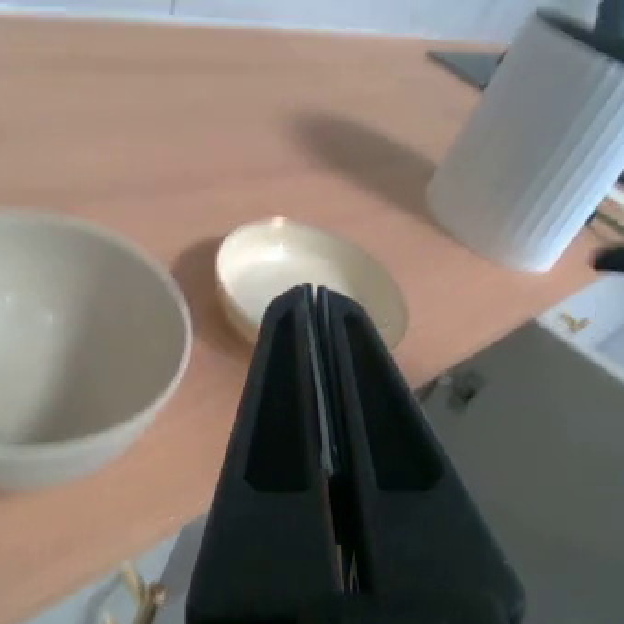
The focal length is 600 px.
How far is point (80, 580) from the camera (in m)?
0.267
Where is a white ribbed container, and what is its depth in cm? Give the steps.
Position in the image: (543, 137)
Endpoints: (487, 85), (614, 183)
Size in pixels = √((614 − 487)² + (183 − 85)²) = 160 px
Real size ≈ 13.7 cm
Distance from the camera = focal length × real size ÷ size in pixels = 600 × 13.7 ÷ 160 = 51.4 cm
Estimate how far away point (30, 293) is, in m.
0.324
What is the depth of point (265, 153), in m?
0.579
